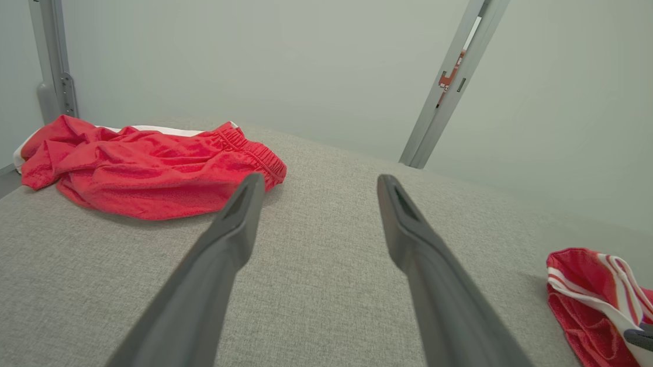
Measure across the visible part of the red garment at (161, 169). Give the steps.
True size: about 25.8 cm
Edge pixels: (23, 163), (285, 175)
Size in pixels = sqrt((285 - 23)^2 + (175 - 163)^2) = 262 px
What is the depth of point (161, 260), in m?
0.221
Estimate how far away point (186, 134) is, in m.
0.381
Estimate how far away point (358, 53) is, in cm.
68.1
